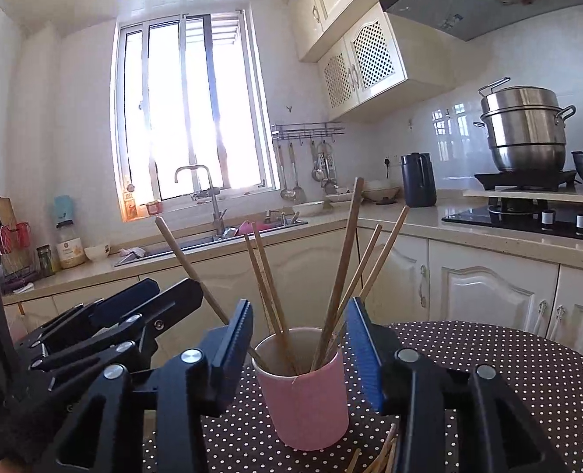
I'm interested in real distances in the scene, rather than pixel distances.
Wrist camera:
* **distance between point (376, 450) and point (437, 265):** 0.598 metres
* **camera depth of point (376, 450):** 0.184 metres
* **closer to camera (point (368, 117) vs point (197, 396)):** point (197, 396)
